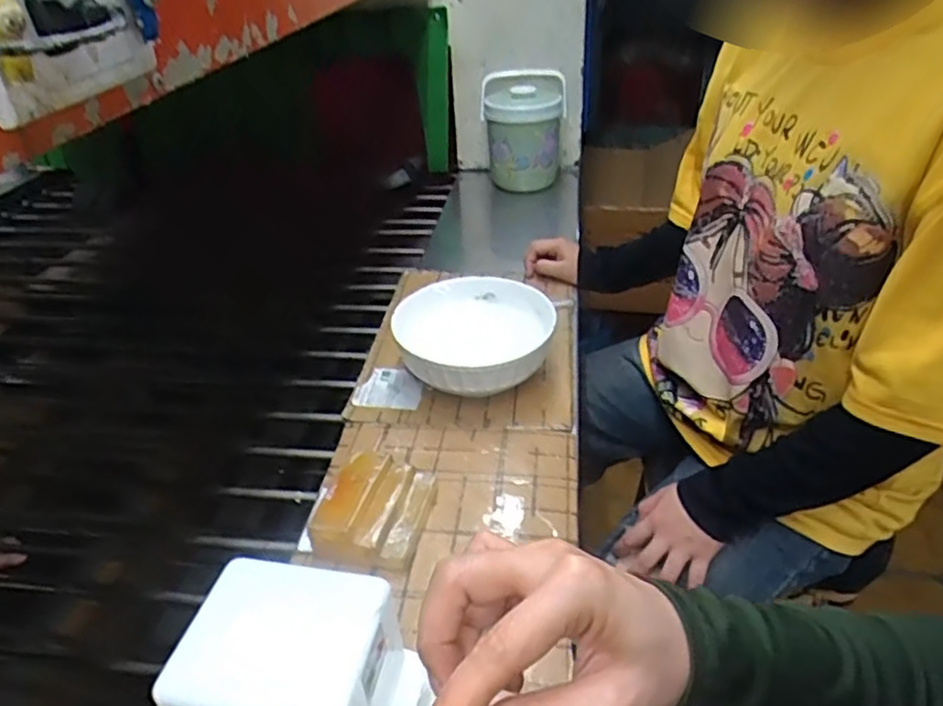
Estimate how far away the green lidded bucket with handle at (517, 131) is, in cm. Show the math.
Endpoints: (523, 69), (523, 193)
Real size ≈ 23.4 cm
Size in pixels = 193 − 69 = 124 px
Focal length ≈ 690 px
Depth = focal length × real size / size in pixels = 690 × 23.4 / 124 = 130.2 cm
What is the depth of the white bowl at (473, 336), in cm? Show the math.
Endpoints: (389, 324), (556, 324)
Real size ≈ 18.7 cm
Size in pixels = 556 − 389 = 167 px
Depth = focal length × real size / size in pixels = 690 × 18.7 / 167 = 77.3 cm
